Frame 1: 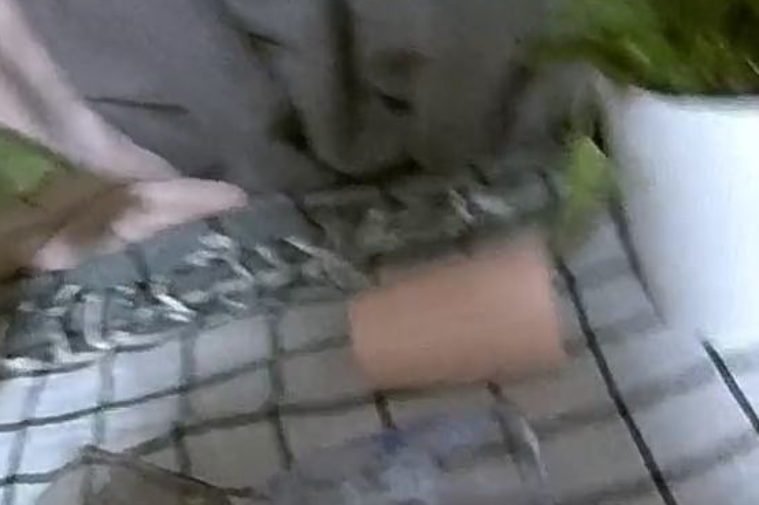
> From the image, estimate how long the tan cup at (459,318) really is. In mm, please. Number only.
111
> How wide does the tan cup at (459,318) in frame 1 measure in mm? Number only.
66
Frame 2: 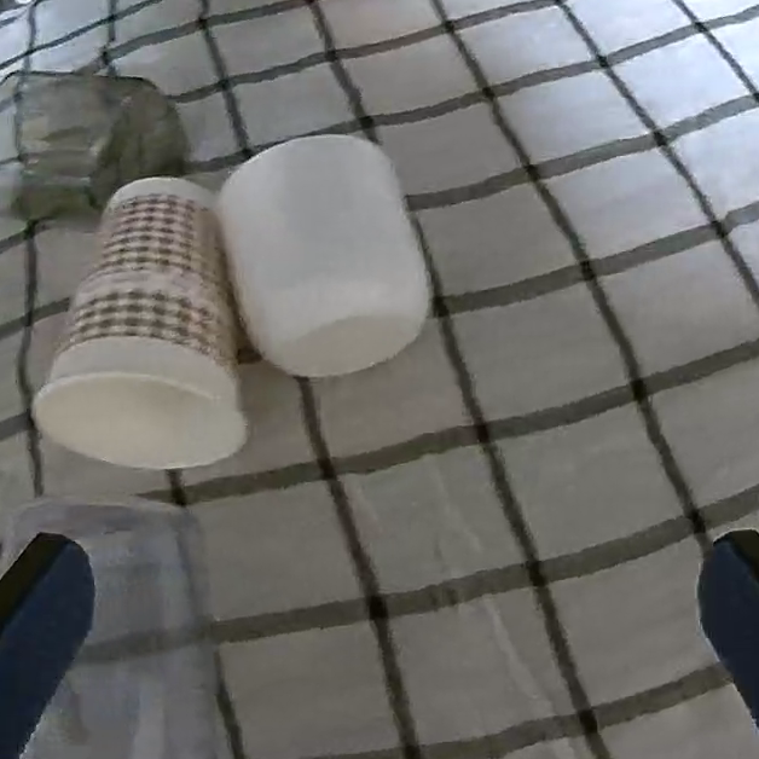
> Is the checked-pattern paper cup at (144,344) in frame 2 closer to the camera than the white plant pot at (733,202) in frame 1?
yes
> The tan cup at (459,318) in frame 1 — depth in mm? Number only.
427
